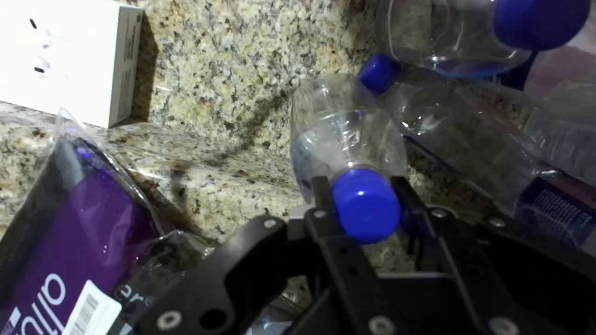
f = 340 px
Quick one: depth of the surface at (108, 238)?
From the lens, the surface at (108, 238) is about 18.1 centimeters away.
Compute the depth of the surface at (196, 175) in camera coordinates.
The depth of the surface at (196, 175) is 23.5 centimeters.
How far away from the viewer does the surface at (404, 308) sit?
As far as I can tell, the surface at (404, 308) is 8.4 centimeters from the camera.
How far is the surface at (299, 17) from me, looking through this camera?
From the lens, the surface at (299, 17) is about 30.3 centimeters away.
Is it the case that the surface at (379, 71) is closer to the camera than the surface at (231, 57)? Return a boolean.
true
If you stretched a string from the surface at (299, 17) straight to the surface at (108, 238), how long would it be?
A string stretched from the surface at (299, 17) to the surface at (108, 238) would measure 23.3 centimeters.
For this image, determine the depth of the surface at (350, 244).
Looking through the camera, the surface at (350, 244) is about 10.1 centimeters away.
